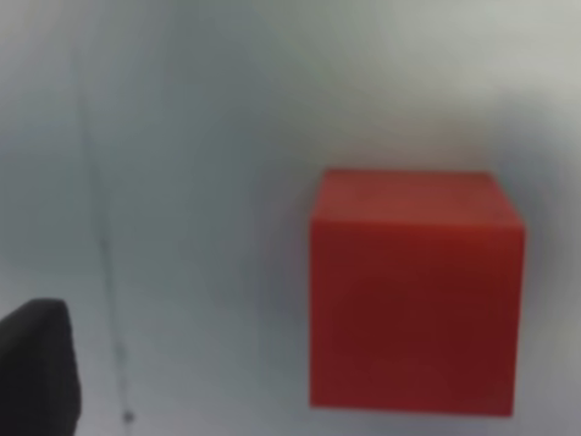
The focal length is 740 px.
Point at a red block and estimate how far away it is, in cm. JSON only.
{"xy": [418, 253], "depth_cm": 15.8}
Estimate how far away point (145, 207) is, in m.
0.20
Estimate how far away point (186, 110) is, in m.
0.19
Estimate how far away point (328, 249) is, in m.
0.16
